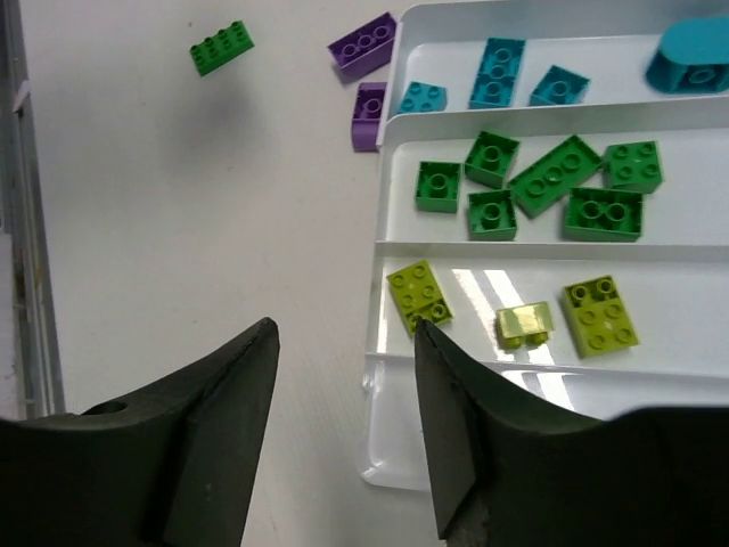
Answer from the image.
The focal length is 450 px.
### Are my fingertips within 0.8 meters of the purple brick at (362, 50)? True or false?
True.

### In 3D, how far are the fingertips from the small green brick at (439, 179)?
The fingertips are 0.220 meters from the small green brick at (439, 179).

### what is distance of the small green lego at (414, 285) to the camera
The depth is 0.318 meters.

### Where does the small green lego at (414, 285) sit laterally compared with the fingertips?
0.040 meters to the right, roughly.

